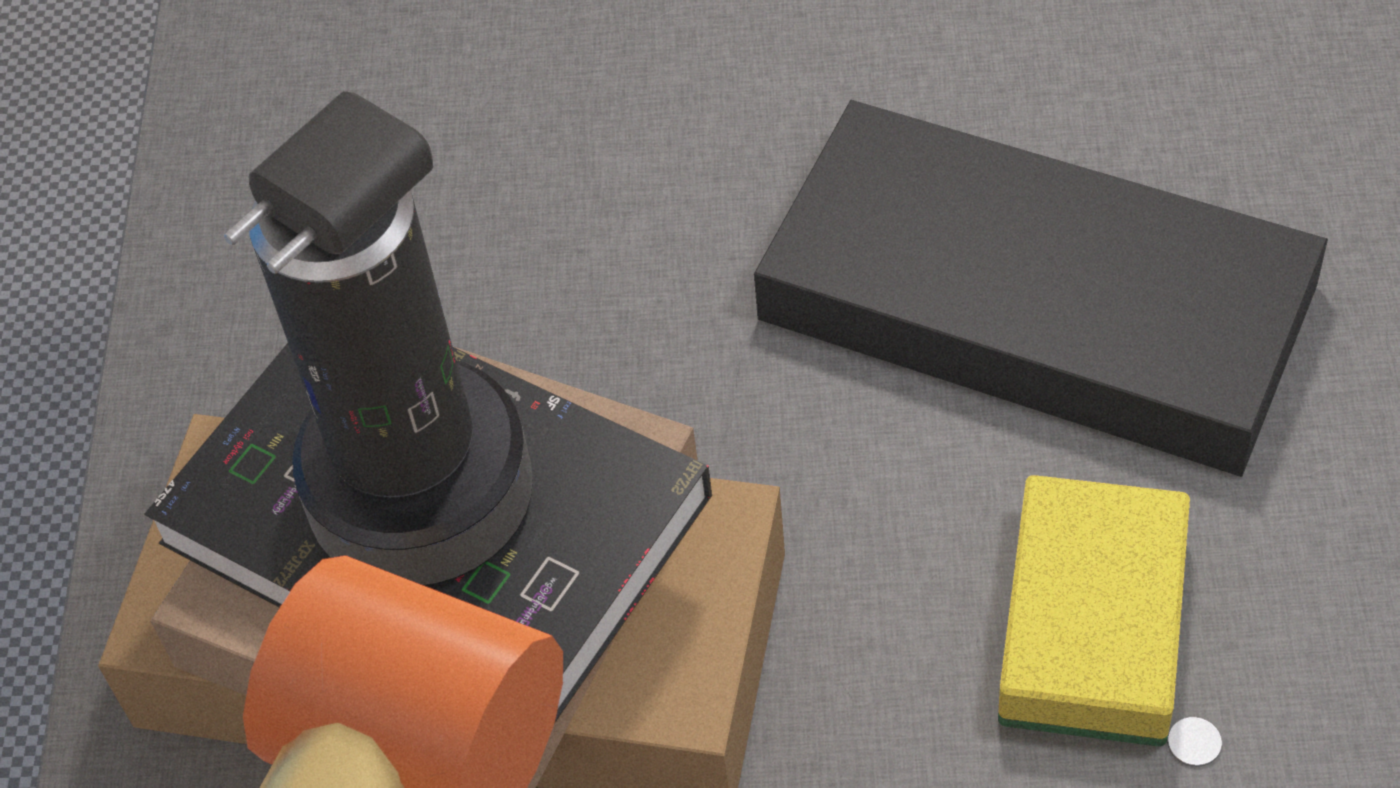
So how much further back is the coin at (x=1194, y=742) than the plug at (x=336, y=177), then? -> 0.198m.
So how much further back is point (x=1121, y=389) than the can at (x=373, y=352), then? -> 0.216m.
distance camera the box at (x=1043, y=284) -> 1.022m.
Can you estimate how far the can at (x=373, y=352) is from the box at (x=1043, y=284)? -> 0.359m.
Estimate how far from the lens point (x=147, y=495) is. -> 1.035m.
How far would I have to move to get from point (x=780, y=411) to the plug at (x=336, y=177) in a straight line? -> 0.347m.
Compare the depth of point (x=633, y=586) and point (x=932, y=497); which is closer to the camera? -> Point (x=633, y=586).
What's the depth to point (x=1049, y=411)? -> 1.022m.
